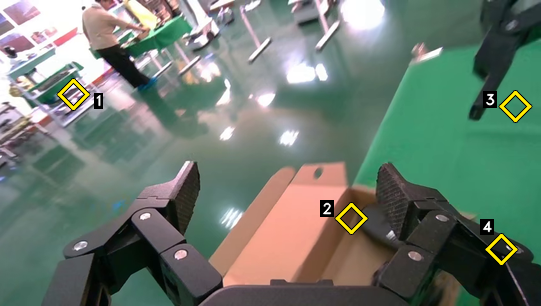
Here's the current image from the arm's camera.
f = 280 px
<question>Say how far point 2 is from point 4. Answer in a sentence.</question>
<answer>The distance is about 397 mm.</answer>
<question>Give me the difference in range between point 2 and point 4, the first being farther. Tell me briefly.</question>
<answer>385 mm behind.</answer>
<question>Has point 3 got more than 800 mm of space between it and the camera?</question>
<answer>no</answer>
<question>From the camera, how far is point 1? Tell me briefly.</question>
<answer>4211 mm or so.</answer>
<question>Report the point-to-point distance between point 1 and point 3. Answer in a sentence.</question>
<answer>That's roughly 5152 mm.</answer>
